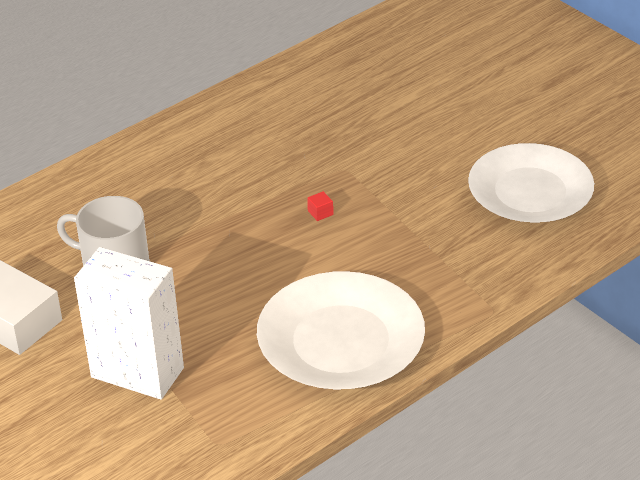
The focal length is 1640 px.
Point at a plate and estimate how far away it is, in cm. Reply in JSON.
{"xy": [531, 182], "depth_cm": 233.0}
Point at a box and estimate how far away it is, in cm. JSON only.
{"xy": [130, 322], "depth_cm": 196.3}
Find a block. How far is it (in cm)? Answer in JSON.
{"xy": [320, 206], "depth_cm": 226.9}
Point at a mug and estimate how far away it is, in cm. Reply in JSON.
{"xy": [108, 225], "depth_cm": 223.5}
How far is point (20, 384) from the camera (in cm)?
206.3
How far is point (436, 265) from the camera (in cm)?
220.9
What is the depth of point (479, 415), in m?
2.821
